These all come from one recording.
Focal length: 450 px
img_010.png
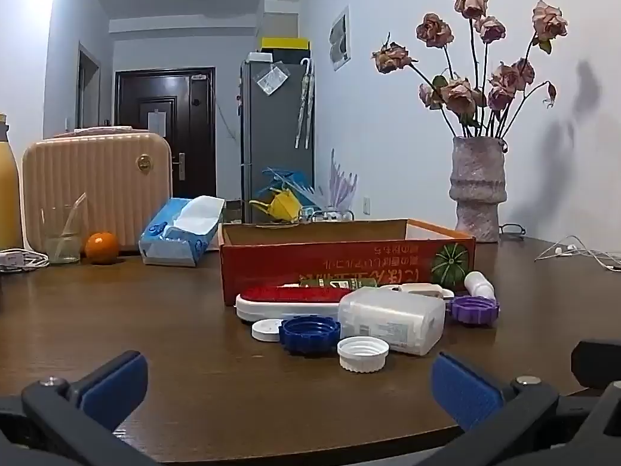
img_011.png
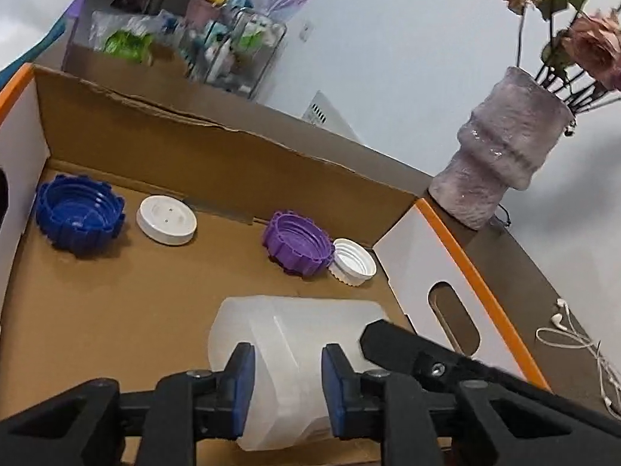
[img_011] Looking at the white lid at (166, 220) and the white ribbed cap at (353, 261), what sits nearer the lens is the white lid.
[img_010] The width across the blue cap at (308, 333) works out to 51 millimeters.
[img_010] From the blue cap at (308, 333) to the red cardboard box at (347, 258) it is 154 millimeters.
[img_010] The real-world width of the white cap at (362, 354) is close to 39 millimeters.
